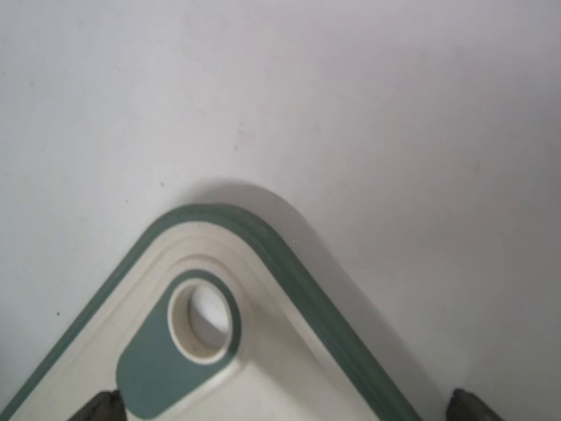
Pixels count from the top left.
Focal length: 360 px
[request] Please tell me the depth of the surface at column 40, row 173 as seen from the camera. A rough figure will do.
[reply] 159mm
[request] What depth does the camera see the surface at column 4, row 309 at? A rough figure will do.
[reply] 170mm
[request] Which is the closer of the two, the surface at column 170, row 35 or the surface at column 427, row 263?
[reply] the surface at column 427, row 263
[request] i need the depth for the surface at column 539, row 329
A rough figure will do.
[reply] 90mm
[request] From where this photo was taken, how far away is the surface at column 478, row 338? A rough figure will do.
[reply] 94mm
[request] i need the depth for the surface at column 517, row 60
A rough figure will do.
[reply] 91mm
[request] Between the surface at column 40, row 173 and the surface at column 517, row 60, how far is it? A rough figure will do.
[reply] 182mm
